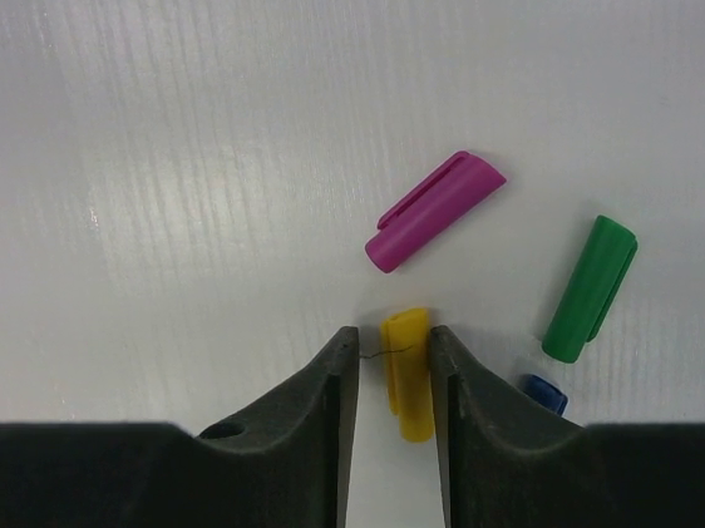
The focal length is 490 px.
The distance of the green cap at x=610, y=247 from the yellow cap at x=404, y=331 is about 6 cm.
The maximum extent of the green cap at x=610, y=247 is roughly 4 cm.
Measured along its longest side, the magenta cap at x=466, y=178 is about 4 cm.
